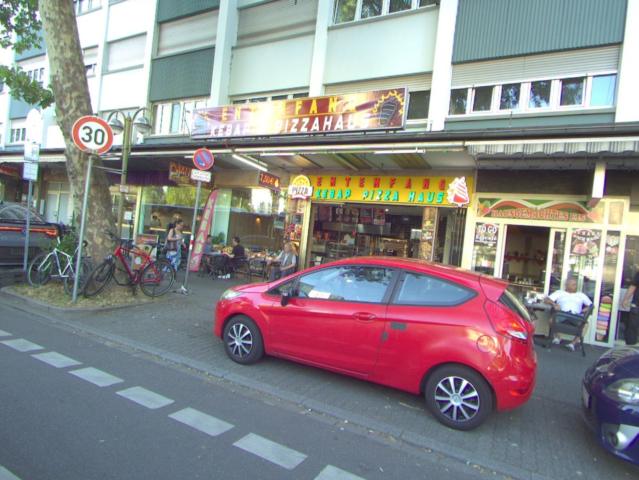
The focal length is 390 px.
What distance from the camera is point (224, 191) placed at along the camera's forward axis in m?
13.3

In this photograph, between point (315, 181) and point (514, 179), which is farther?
point (315, 181)

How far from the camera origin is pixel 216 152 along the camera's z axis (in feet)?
33.2

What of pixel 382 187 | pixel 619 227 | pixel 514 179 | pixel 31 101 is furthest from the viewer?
pixel 382 187

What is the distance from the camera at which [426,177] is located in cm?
965

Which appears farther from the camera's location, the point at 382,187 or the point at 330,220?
the point at 330,220

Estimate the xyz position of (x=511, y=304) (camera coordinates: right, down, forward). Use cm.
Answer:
(181, 58, 375)

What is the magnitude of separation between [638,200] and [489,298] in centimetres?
613

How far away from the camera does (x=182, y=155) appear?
35.4 ft

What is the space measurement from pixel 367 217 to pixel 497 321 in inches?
409

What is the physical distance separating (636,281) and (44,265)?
36.4ft

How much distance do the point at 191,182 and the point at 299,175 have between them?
3.41 m

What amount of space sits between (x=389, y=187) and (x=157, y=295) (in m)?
5.99

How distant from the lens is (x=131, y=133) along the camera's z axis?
1006 centimetres

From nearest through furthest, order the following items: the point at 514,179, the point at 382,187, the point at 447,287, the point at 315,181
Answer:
1. the point at 447,287
2. the point at 514,179
3. the point at 382,187
4. the point at 315,181

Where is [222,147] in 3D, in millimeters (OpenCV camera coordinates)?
(-2557, -2335, 10341)

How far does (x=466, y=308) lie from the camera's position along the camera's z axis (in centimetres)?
376

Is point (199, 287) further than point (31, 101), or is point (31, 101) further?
point (199, 287)

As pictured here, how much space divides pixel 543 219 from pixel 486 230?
1136 mm

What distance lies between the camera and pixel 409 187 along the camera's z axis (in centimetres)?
976

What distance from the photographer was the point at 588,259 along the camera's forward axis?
818 cm

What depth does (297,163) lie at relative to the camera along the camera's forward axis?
35.6 ft

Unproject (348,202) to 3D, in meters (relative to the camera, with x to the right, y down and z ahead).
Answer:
(0.78, -0.96, 10.63)
